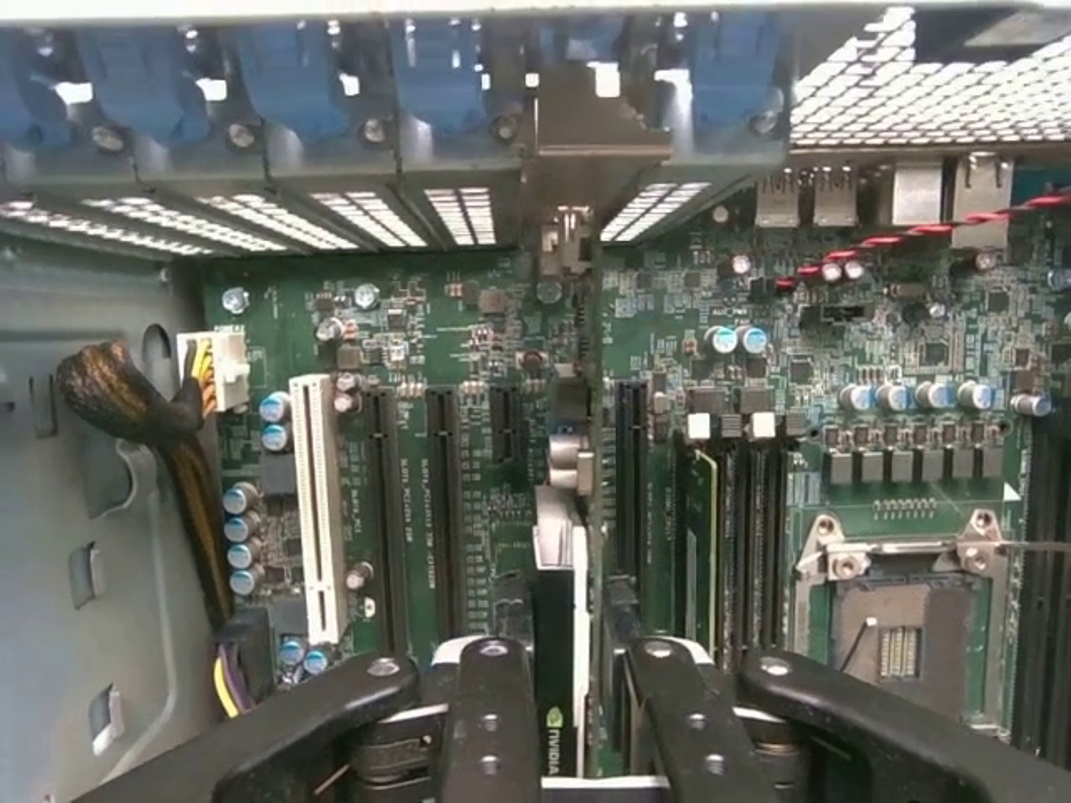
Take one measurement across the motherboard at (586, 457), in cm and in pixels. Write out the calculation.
Physical size ≈ 27.3 cm
Endpoints: (220, 442), (1025, 476)
Size in pixels = √((1025 − 220)² + (476 − 442)²) = 806 px
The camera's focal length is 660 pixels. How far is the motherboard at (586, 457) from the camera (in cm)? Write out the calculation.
Depth = focal length × physical size ÷ size in pixels = 660 × 27.3 ÷ 806 = 22.4 cm
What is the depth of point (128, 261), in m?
0.180
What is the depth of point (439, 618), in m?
0.222
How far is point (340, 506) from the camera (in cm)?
21.7
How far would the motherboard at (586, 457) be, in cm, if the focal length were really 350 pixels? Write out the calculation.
Depth = focal length × physical size ÷ size in pixels = 350 × 27.3 ÷ 806 = 11.9 cm
